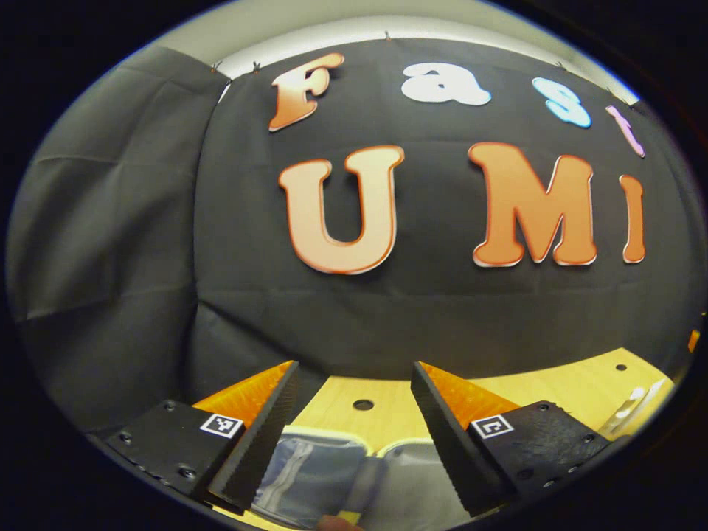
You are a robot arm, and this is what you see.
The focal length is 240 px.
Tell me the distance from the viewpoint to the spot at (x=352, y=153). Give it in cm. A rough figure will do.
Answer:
53 cm
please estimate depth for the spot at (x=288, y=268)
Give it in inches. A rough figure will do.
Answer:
25 in
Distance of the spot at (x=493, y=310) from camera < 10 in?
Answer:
no
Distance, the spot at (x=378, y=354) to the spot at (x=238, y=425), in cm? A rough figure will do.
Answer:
61 cm
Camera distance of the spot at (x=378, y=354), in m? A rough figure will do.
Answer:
0.62 m
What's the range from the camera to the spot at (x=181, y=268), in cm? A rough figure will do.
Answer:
58 cm
